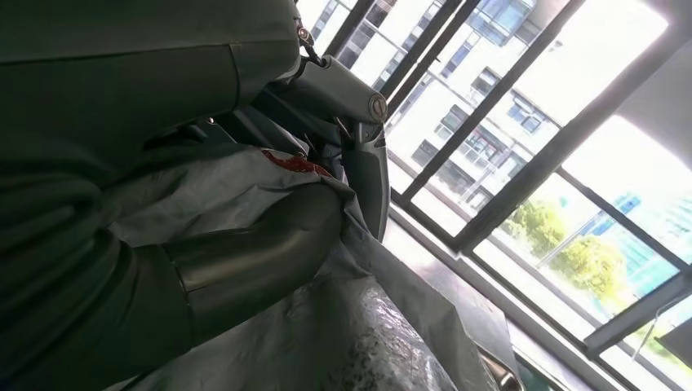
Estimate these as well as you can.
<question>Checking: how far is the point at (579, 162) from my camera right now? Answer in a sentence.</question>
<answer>From the viewpoint of this photo, the point at (579, 162) is 6.7 feet away.</answer>
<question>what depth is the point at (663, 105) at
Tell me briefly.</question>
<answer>The camera depth at the point at (663, 105) is 5.7 feet.</answer>
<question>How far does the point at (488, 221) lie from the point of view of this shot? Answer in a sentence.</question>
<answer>The camera sees the point at (488, 221) at a depth of 7.2 feet.</answer>
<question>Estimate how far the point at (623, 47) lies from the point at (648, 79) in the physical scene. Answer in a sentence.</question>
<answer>The point at (648, 79) and the point at (623, 47) are 0.7 feet apart.</answer>
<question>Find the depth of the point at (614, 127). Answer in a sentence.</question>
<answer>The distance between the lens and the point at (614, 127) is 6.4 feet.</answer>
